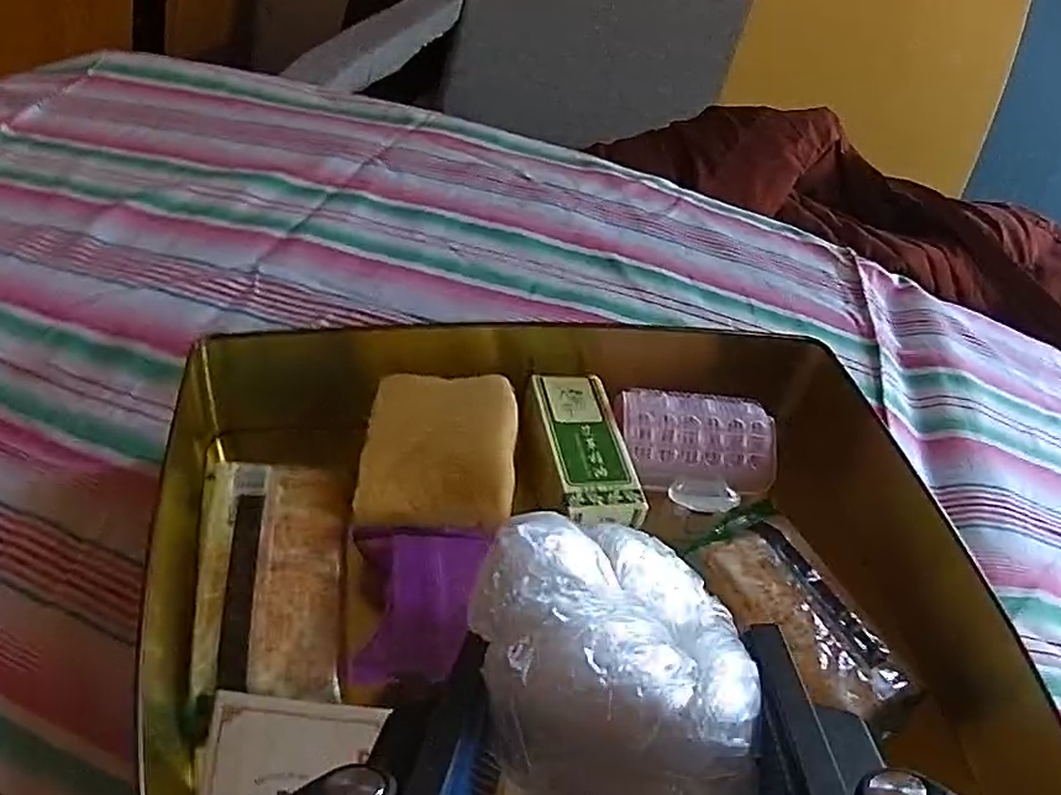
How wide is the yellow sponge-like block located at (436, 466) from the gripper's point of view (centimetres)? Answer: ~5.4 centimetres
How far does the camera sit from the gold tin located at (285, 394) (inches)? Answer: ~11.1 inches
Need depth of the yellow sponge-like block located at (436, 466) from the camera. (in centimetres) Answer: ~26.1 centimetres
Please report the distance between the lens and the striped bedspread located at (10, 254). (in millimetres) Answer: ~327 millimetres
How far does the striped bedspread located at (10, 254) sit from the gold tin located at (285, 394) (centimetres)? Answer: ~24.4 centimetres
